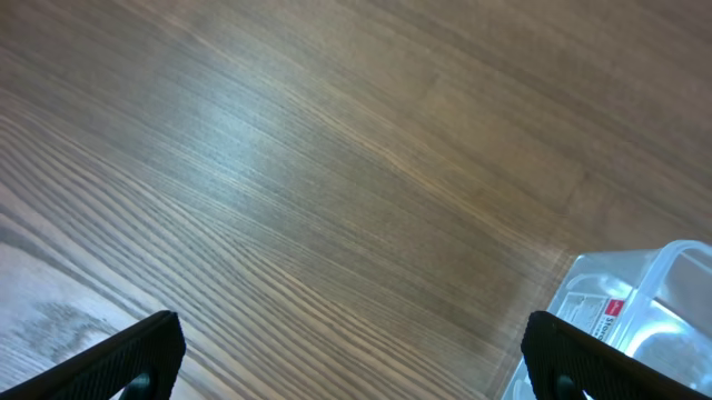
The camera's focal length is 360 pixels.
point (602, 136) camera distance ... 339mm
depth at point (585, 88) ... 343mm
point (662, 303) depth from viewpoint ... 322mm
